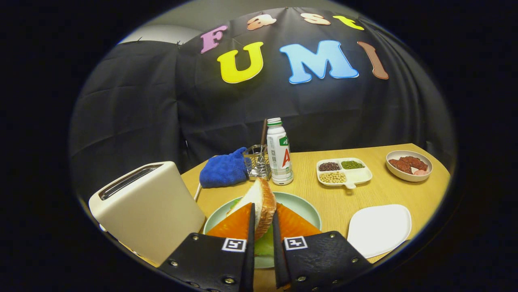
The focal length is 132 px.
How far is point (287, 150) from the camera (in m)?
0.34
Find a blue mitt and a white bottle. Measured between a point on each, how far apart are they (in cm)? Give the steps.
Blue mitt: at (223, 169), depth ≈ 39.9 cm
White bottle: at (280, 151), depth ≈ 33.9 cm
Offset in the image plane ≈ 18.1 cm
Depth offset = 39.9 - 33.9 = 6.0 cm
Straight-line distance = √(offset in the image plane² + depth offset²) = √(18.1² + 6.0²) = 19.1 cm
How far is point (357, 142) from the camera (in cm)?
52.9
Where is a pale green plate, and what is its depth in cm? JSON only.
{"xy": [303, 206], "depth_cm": 22.2}
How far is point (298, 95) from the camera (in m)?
0.56
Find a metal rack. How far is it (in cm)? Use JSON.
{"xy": [256, 162], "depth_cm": 39.9}
